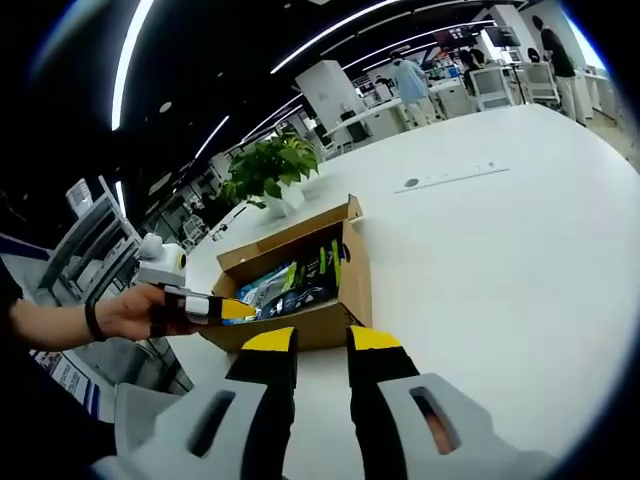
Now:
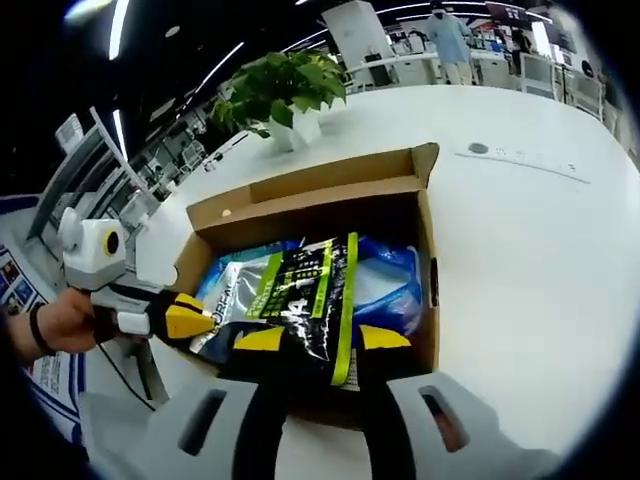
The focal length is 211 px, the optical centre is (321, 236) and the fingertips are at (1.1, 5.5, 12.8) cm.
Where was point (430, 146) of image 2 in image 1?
[352, 198]
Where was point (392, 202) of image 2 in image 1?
[331, 232]
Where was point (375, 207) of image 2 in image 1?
[324, 235]
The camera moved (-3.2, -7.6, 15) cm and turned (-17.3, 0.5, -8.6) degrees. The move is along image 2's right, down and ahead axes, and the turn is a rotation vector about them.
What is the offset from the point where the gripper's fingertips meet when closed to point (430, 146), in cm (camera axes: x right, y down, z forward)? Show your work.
Match in image 1: (352, 198)
Lens distortion: too large to triangulate
Estimated depth ≈ 14.3 cm
Right of the camera ≈ 8.8 cm
Down from the camera ≈ -7.3 cm
From the fingertips = (right, down, depth) − fingertips = (8.8, -7.3, 14.3) − (1.1, 5.5, 12.8) = (7.7, -12.8, 1.5) cm
Between the fingers? no
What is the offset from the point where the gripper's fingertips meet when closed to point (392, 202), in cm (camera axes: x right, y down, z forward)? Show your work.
Match in image 1: (331, 232)
Lens distortion: small
Corrected for the turn = (331, 232) rotated by (17.3, -0.5, 8.6) degrees = (335, 168)
Shift in x = 335 − 392 = -57 px
Pixels from centre = 335 − 321 = 14 px
Depth = (focal length × move right − pixels from centre × move ahead) ÷ shift = (211 × (-3.2) − 14 × 15) ÷ (-57) = (-675.2 − 210) ÷ (-57) = -885.2 ÷ (-57) = 15.5 cm
Right of the camera ≈ 5.5 cm
Down from the camera ≈ -2.6 cm
From the fingertips = (right, down, depth) − fingertips = (5.5, -2.6, 15.5) − (1.1, 5.5, 12.8) = (4.4, -8.1, 2.7) cm
Between the fingers? no
